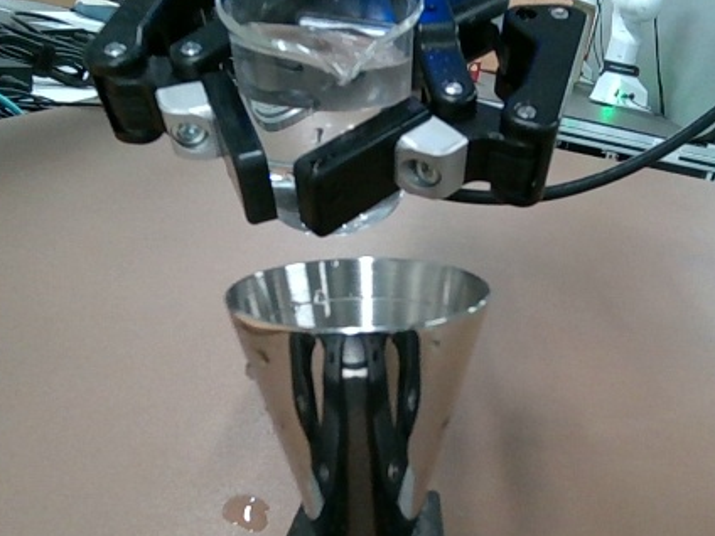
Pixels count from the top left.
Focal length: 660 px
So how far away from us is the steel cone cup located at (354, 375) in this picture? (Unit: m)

~0.100 m

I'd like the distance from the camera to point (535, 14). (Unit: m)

~0.198 m

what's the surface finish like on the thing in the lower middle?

shiny and mirror-like

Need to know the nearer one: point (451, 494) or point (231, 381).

point (451, 494)

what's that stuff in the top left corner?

a tangle of cables

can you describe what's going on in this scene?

a black robot gripper is holding a clear container with liquid in it above a shiny metal cone-shaped cup. the cup sits on a plain tan surface with a small wet spot nearby, and there are cables and some white equipment in the background.

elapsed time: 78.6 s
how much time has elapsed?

78.6 seconds have elapsed.

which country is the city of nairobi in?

kenya

